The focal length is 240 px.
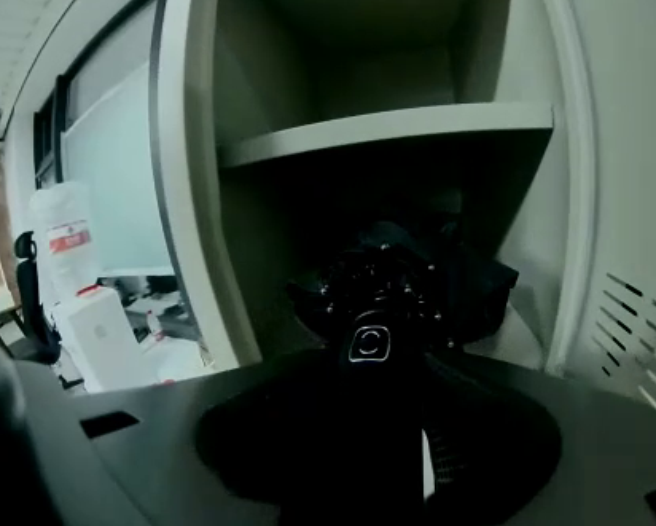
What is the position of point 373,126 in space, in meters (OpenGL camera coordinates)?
(0.031, 0.101, -0.159)

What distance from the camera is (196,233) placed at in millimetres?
169

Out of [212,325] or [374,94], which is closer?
[212,325]

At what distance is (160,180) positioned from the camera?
18.0 cm

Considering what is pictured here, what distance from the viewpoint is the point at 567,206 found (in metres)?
0.113

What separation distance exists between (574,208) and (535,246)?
92 millimetres

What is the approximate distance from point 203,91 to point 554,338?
1.020 ft

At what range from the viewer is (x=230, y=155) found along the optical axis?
0.200 metres

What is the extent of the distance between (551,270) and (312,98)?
499mm

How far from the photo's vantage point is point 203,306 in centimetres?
19.0

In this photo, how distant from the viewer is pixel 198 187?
6.40 inches

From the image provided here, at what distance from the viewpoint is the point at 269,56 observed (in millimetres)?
258

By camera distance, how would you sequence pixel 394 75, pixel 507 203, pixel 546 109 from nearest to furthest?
pixel 546 109
pixel 507 203
pixel 394 75

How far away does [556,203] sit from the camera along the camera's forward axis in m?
0.126

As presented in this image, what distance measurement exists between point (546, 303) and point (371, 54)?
1.860 ft

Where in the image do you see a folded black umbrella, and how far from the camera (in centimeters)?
[389, 284], 10.9 centimeters

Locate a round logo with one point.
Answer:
[368, 343]

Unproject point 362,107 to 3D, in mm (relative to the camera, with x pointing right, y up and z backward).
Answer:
(64, 341, -462)

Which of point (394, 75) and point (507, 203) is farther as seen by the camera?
point (394, 75)
